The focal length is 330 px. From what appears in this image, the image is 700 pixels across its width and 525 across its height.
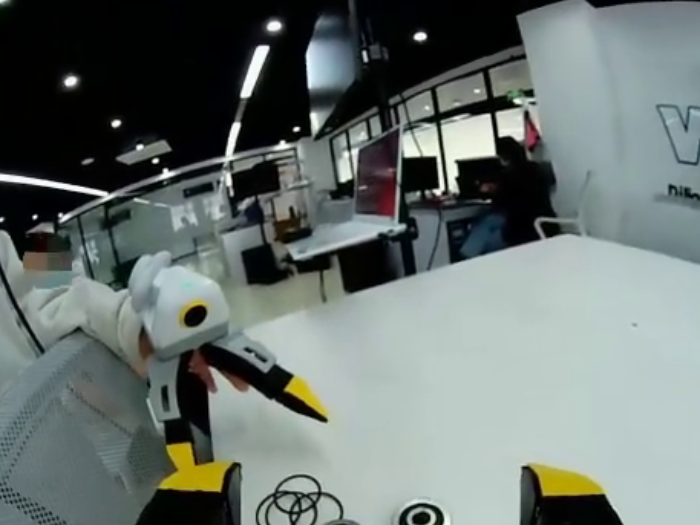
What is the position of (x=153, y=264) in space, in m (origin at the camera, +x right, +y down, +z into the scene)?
(-0.172, -0.004, 0.248)

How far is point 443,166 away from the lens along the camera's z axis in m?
3.724

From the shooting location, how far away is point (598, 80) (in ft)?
4.717

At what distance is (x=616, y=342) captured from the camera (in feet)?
1.072

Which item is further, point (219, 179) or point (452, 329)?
point (219, 179)

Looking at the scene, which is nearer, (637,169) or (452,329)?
(452,329)

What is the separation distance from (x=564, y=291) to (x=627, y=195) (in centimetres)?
170.0

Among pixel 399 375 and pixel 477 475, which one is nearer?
pixel 477 475

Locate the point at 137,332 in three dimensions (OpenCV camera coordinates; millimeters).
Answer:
(-204, 58, 254)

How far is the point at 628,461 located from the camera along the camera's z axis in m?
0.157

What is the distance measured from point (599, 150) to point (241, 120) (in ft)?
13.833

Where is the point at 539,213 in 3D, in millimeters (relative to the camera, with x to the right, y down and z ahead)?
(1287, -378, 1942)

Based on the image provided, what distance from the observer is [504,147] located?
2094 millimetres

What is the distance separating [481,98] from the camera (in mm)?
3044

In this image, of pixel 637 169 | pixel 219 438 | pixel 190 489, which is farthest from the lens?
pixel 637 169

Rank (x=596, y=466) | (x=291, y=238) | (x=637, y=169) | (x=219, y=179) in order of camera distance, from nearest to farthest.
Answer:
1. (x=596, y=466)
2. (x=291, y=238)
3. (x=637, y=169)
4. (x=219, y=179)

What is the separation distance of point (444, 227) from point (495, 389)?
6.118 feet

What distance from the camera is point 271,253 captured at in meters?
3.579

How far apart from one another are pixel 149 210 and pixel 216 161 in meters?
1.283

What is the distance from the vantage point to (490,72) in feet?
9.286

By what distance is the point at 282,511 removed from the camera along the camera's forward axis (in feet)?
0.660

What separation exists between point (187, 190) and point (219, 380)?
493.6cm

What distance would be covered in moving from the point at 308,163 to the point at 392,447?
5185 millimetres
